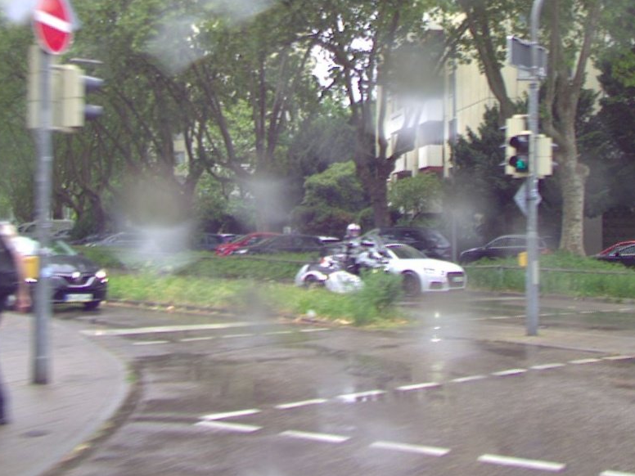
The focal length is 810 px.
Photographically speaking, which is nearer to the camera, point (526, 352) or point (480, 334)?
point (526, 352)

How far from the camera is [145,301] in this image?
1612 cm

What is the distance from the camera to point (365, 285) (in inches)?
497

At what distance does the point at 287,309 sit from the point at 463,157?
27.6m

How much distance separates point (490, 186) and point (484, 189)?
3.49 ft

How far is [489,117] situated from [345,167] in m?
23.0

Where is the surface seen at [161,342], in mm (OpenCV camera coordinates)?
(-2004, 1280, 10281)

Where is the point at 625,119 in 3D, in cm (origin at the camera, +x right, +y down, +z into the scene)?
(1406, -525, 3873)

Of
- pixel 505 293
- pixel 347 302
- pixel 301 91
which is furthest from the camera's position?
pixel 301 91

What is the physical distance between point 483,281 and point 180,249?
15.5m

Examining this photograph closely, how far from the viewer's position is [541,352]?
9961 mm

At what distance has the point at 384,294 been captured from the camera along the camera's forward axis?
46.4ft

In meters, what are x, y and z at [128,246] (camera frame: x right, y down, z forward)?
(-9.38, 0.42, 39.45)

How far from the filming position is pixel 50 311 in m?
14.0

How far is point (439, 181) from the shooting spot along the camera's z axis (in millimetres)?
48665

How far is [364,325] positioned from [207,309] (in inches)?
137

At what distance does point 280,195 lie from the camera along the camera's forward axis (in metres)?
66.9

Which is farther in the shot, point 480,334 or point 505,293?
point 505,293

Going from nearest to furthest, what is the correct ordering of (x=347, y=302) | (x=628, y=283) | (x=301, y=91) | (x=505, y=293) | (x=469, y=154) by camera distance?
1. (x=347, y=302)
2. (x=628, y=283)
3. (x=505, y=293)
4. (x=469, y=154)
5. (x=301, y=91)

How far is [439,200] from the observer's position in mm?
50992

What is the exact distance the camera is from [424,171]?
48296mm

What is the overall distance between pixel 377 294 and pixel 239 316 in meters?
2.42
